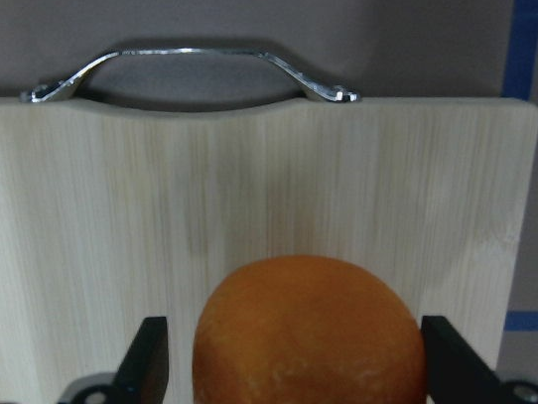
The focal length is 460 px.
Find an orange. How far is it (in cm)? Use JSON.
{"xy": [297, 329], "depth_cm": 11.8}
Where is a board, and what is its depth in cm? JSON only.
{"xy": [89, 217], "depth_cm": 16.8}
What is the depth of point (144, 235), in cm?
17.0
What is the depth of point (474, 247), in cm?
16.7
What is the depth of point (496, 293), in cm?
17.2
